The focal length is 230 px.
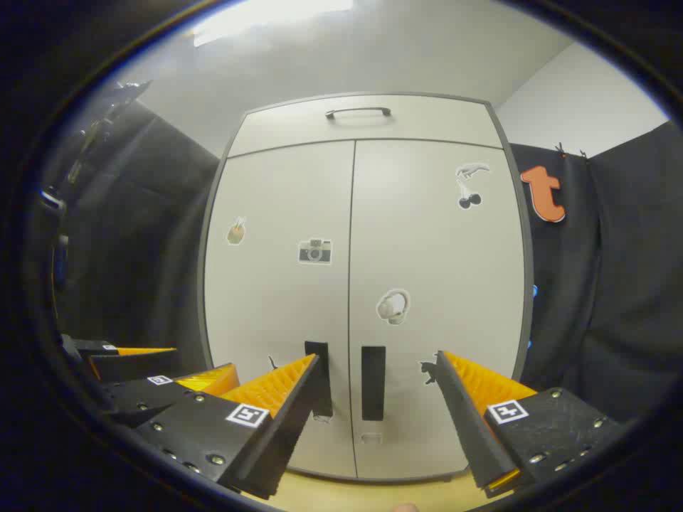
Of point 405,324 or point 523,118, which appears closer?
point 405,324

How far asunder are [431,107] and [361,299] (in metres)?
0.38

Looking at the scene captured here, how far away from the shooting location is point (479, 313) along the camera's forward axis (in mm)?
234

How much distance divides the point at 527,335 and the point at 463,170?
0.28 metres

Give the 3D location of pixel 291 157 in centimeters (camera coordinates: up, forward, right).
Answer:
(17.0, 31.6, -8.2)

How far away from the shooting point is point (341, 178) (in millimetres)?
294

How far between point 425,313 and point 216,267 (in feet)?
1.01

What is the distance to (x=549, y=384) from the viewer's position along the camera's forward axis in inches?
17.22

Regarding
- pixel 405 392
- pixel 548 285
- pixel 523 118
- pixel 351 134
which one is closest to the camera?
pixel 405 392

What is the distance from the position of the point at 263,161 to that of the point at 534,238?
2.519 feet

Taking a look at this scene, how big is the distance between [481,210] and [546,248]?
52.9cm

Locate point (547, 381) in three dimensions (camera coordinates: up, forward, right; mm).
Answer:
(-528, 443, 722)

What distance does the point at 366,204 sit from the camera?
0.28m

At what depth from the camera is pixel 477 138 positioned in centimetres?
26.5

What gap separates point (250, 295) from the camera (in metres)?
0.30

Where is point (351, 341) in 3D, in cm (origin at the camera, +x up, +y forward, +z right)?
(-12.0, 26.5, 1.0)

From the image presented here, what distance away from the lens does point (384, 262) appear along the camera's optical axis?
0.27m

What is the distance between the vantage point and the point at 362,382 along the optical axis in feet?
0.84

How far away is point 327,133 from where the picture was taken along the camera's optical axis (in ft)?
1.04

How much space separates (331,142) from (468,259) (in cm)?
27.2

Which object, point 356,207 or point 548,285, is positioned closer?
point 356,207

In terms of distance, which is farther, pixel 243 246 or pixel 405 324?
pixel 243 246

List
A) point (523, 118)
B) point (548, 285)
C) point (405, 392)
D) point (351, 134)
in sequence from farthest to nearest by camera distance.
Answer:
1. point (523, 118)
2. point (548, 285)
3. point (351, 134)
4. point (405, 392)
